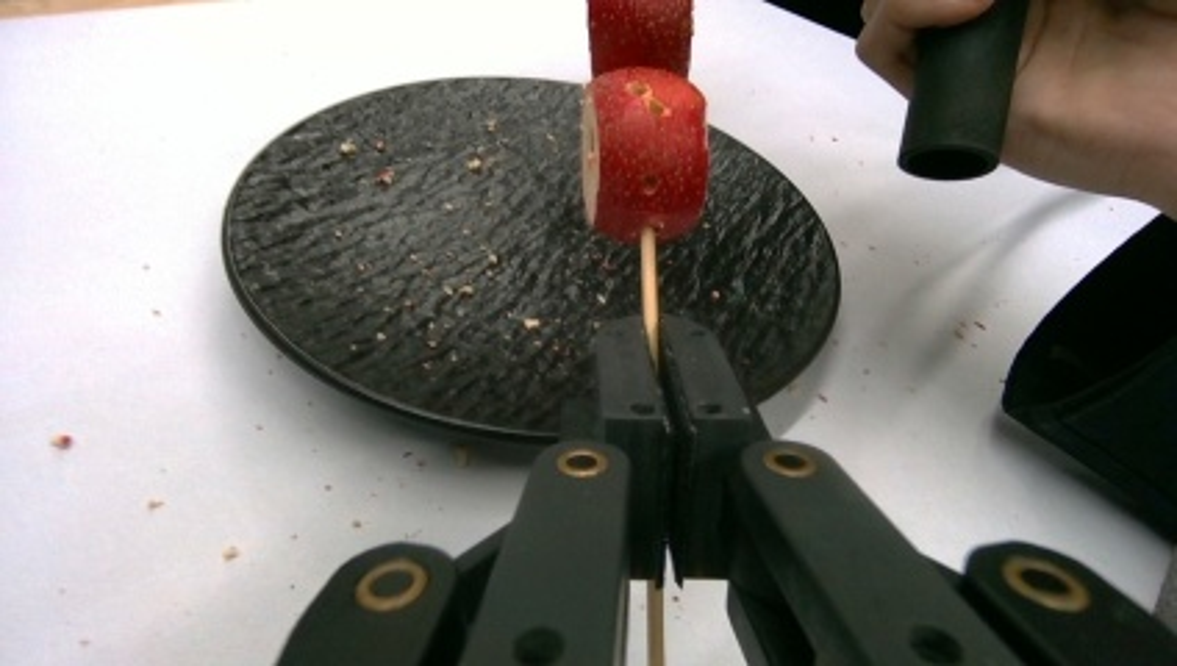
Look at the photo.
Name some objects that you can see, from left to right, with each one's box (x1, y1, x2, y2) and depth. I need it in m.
1. black slate plate: [222, 78, 841, 444], 0.207 m
2. red apple piece: [583, 67, 711, 244], 0.113 m
3. black curved object: [1002, 216, 1177, 538], 0.184 m

